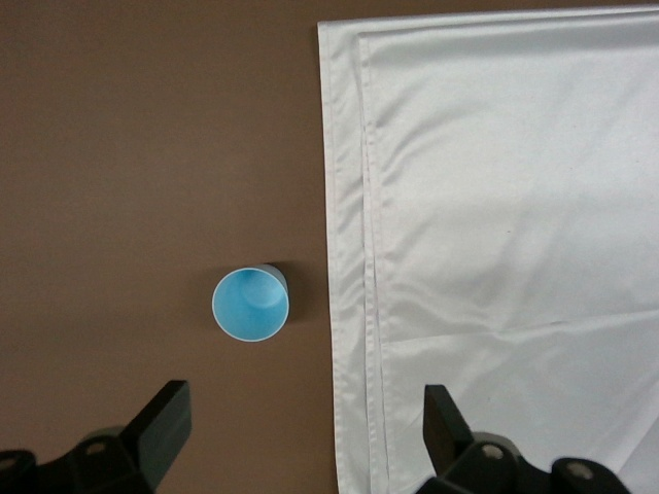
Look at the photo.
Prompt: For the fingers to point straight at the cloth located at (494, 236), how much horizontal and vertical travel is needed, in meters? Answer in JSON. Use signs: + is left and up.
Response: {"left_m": -0.20, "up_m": 0.05}

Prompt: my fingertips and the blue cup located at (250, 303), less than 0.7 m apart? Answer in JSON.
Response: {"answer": true}

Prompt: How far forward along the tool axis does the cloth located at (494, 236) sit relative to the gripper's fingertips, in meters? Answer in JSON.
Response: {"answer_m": 0.32}

